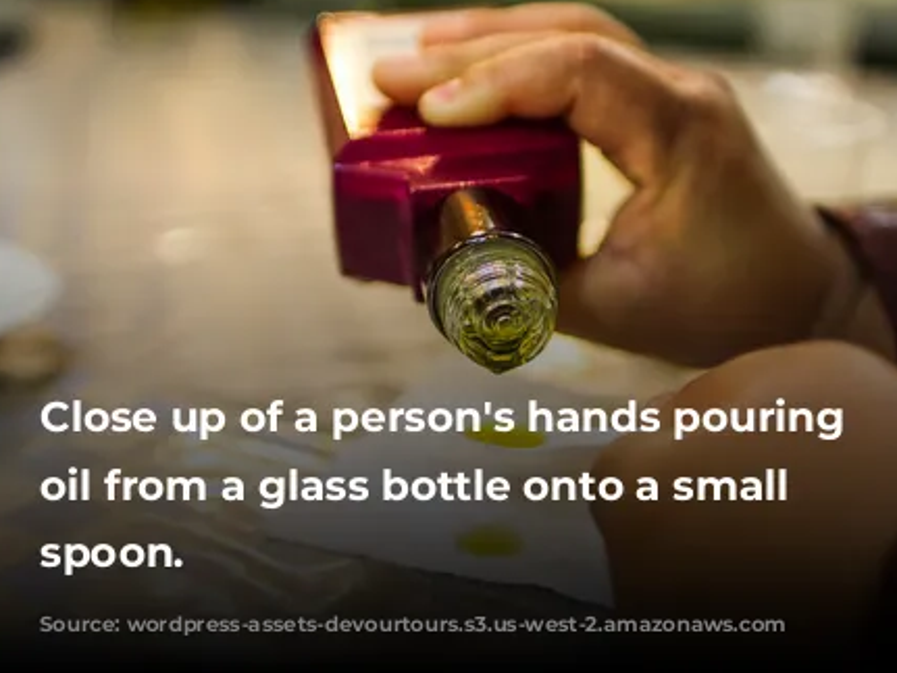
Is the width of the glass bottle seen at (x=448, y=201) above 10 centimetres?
No

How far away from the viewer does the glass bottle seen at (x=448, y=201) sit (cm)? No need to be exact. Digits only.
58

